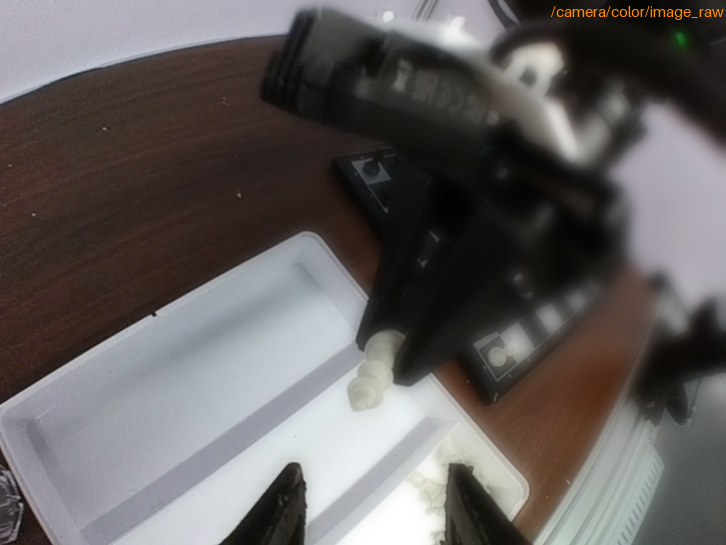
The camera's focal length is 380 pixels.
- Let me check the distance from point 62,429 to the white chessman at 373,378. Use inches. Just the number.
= 9.0
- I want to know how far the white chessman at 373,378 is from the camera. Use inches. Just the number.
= 5.1
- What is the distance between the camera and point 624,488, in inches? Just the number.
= 12.6
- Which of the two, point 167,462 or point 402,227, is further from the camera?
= point 167,462
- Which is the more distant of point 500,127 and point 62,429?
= point 62,429
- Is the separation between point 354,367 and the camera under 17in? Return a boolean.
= True
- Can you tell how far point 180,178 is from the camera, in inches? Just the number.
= 12.5
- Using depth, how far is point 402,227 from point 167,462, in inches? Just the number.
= 8.3
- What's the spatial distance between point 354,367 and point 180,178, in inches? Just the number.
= 9.2
